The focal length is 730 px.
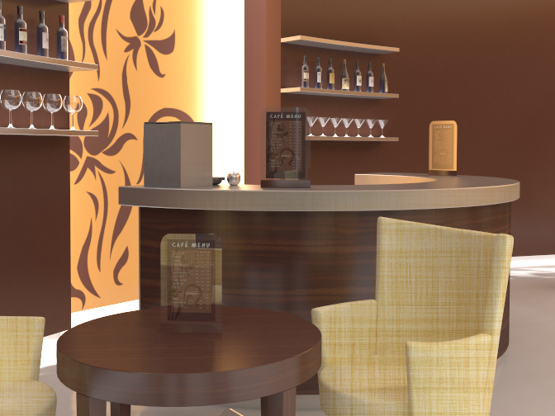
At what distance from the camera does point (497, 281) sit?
2.48m

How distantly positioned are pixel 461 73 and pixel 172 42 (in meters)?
3.16

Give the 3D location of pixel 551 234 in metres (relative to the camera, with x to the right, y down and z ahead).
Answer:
(3.11, 0.30, 8.27)

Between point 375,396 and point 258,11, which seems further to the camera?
point 258,11

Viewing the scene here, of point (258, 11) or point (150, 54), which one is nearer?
point (150, 54)

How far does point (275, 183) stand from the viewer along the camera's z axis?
3.77 metres

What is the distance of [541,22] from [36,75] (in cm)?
578

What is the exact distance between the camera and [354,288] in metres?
3.63

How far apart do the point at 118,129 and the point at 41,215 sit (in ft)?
5.25

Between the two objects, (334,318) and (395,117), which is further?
(395,117)

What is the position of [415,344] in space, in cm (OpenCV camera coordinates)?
(44, 44, 237)

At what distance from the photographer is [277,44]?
21.3ft

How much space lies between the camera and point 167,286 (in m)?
2.51

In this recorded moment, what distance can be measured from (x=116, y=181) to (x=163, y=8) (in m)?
1.58

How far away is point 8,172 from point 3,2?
1.00 meters

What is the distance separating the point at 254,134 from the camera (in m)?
7.72

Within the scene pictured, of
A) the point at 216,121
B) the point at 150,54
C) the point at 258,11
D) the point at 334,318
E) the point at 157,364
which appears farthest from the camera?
the point at 258,11

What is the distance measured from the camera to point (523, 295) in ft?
21.4

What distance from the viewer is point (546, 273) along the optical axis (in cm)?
763

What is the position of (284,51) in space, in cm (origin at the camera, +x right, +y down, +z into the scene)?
(6, -140, 648)

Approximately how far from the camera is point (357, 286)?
3636mm

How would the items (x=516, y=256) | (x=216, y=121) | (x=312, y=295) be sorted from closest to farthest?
(x=312, y=295), (x=216, y=121), (x=516, y=256)

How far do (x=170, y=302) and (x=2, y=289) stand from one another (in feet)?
7.46
